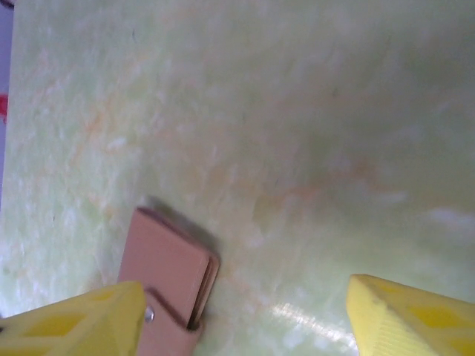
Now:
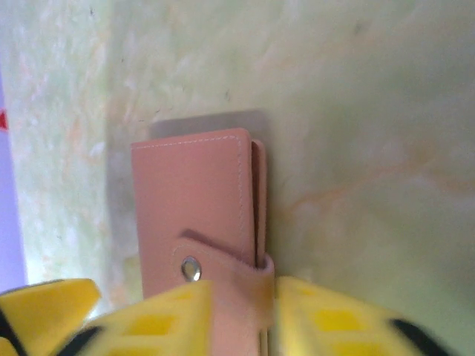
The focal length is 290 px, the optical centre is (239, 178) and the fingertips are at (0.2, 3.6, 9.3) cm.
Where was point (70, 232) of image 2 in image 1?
[69, 214]
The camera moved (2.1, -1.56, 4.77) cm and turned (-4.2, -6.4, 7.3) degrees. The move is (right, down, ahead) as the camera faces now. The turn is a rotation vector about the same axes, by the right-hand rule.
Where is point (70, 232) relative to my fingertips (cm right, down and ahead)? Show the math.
In image 1: (69, 214)
Lens distortion: small
With the camera's turn undone = (69, 214) rotated by (4.2, 6.4, -7.3) degrees = (115, 209)
Shift in x = 115 - 70 = 45 px
Pixels from centre = 115 - 239 = -124 px
Depth = (focal length * move right - pixels from centre * move ahead) / shift = (290 * 2.1 - (-124) * 4.77) / 45 = (609 - (-591.48)) / 45 = 1200.48 / 45 = 26.7 cm
Right of the camera = (x - centre x) * depth / focal length = (70 - 239) * 26.7 / 290 = -15.6 cm
Down from the camera = (y - centre y) * depth / focal length = (232 - 178) * 26.7 / 290 = 5.0 cm
From the fingertips = (right, down, depth) - fingertips = (-15.6, 5.0, 26.7) - (0.2, 3.6, 9.3) = (-15.8, 1.4, 17.4) cm
Would closing now pinch that exact spot? no
